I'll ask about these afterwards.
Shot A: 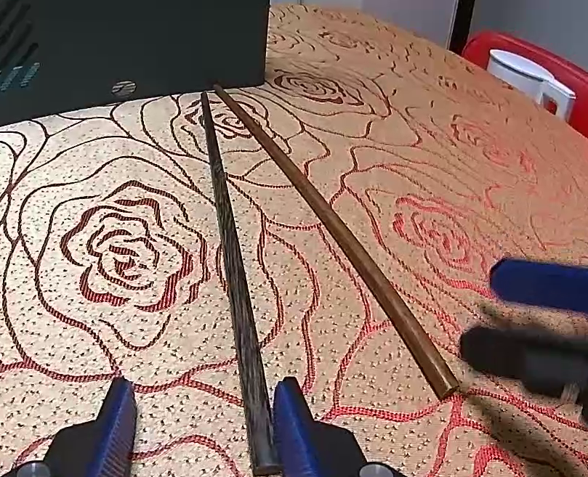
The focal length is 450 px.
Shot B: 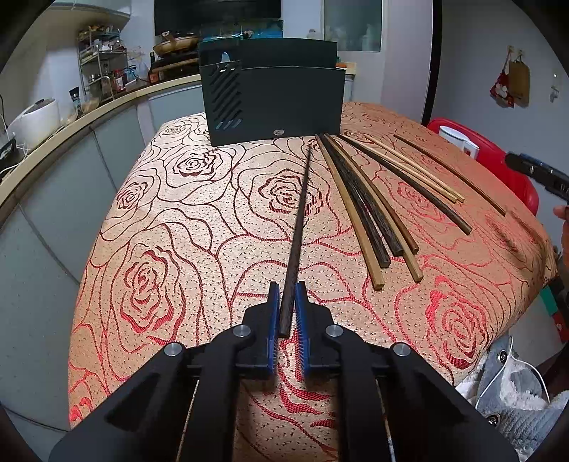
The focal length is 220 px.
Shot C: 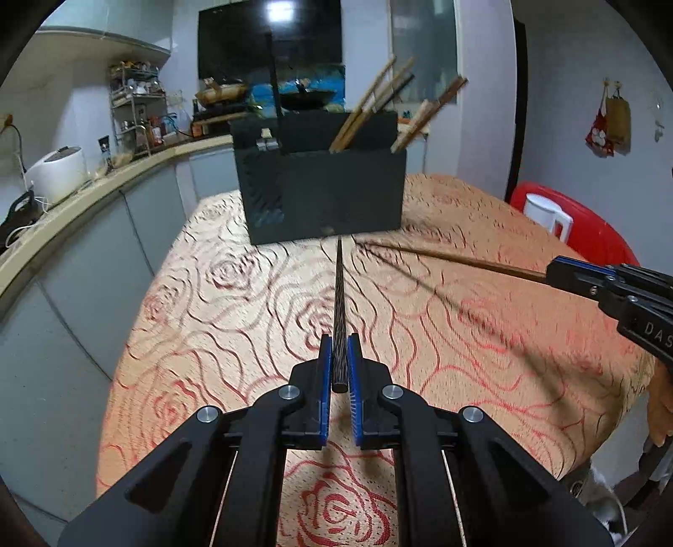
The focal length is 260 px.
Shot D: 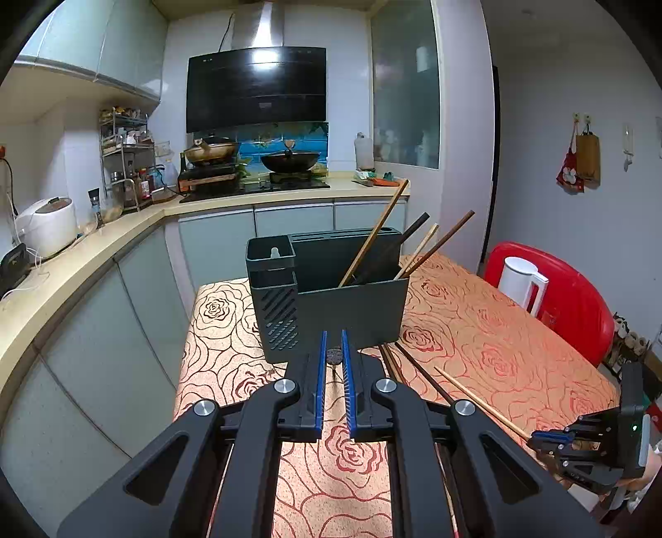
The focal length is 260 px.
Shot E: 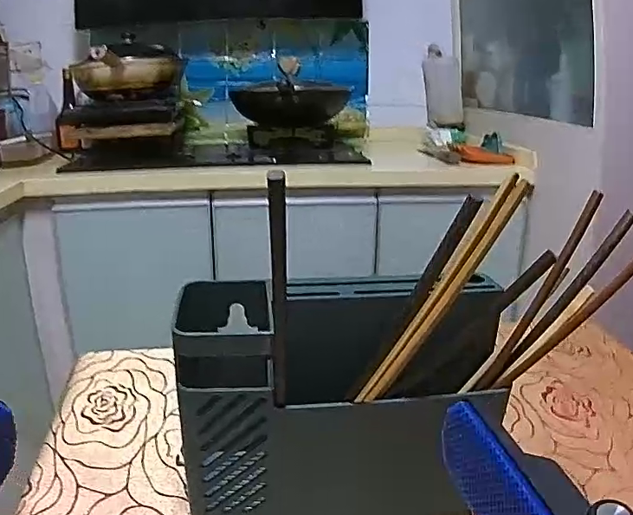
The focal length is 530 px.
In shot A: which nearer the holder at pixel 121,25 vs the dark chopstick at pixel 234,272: dark chopstick
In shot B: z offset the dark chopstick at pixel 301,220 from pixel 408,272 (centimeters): 3.9
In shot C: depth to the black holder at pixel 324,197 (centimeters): 30.7
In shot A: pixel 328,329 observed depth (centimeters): 15.4
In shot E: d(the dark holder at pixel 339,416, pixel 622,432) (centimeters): 32.4
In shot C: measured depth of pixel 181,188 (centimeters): 101.7
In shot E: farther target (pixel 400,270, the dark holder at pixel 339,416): pixel 400,270
